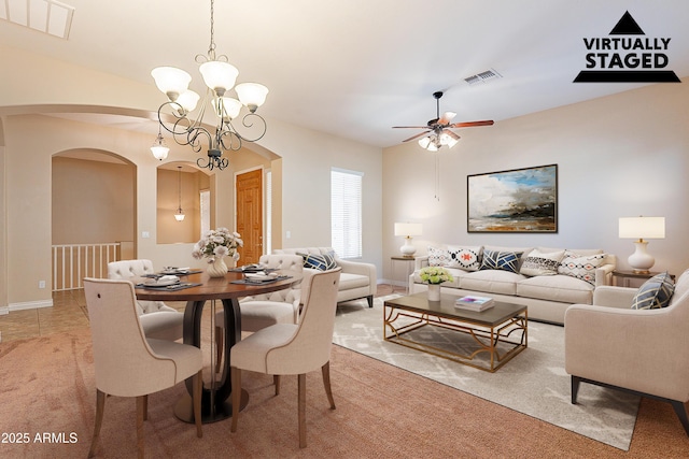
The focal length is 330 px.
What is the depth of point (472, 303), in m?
3.119
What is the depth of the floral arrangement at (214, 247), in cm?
243.6
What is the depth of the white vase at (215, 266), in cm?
247.5
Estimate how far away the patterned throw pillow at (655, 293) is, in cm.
220.3
